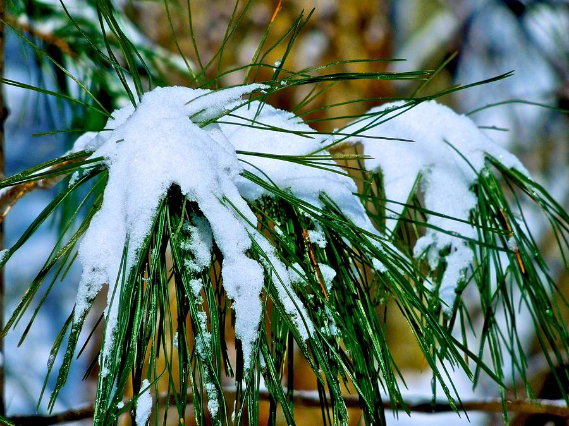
the snow on branch at (437, 174) longest visible dimension (cm): 10.0
the snow on branch at (437, 174) camera range (cm): 35.0
